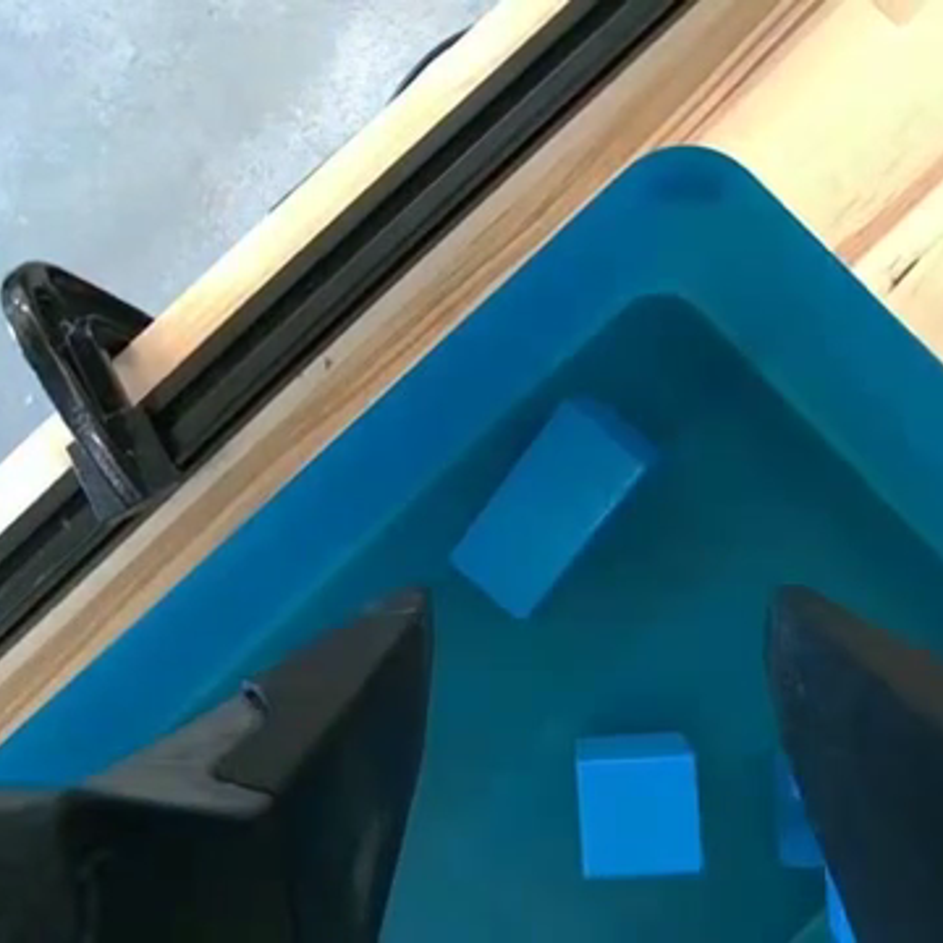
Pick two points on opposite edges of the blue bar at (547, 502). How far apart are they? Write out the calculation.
True size ≈ 3.1 cm
Opposite edges: (508, 472), (593, 537)
Size in the image = √((593 - 508)² + (537 - 472)²) = 107 px
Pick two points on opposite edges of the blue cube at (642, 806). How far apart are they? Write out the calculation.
True size ≈ 3.1 cm
Opposite edges: (577, 811), (697, 802)
Size in the image = √((697 - 577)² + (811 - 802)²) = 120 px
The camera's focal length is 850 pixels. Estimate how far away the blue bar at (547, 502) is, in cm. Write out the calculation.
Distance from the camera = focal length × true size / size in the image = 850 × 3.1 / 107 = 24.6 cm
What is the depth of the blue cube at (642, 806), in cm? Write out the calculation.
Distance from the camera = focal length × true size / size in the image = 850 × 3.1 / 120 = 22.0 cm
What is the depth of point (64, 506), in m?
0.25
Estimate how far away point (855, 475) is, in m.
0.25
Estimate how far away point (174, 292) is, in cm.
117.6
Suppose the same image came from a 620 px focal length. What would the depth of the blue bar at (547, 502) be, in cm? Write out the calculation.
Distance from the camera = focal length × true size / size in the image = 620 × 3.1 / 107 = 18.0 cm
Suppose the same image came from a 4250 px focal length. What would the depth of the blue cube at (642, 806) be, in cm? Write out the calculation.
Distance from the camera = focal length × true size / size in the image = 4250 × 3.1 / 120 = 109.8 cm
